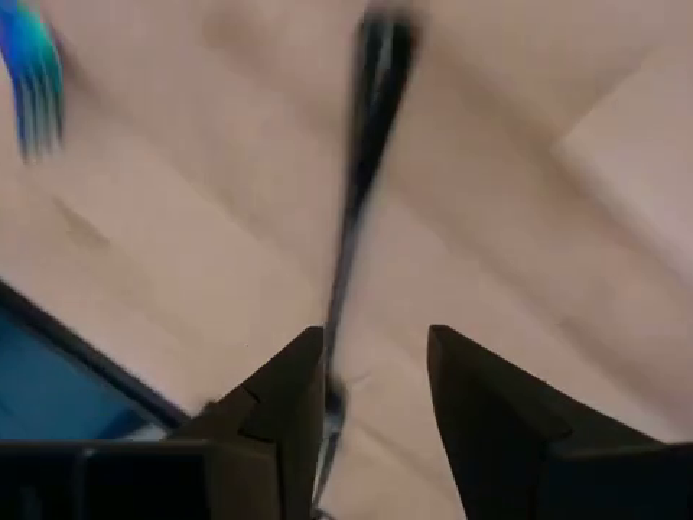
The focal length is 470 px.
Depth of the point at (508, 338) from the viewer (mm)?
Maybe 173 millimeters.
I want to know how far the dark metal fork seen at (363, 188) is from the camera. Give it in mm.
161 millimeters or so.
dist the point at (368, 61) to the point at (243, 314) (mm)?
Just about 108 millimeters.
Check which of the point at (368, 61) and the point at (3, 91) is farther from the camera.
I'd go with the point at (3, 91).
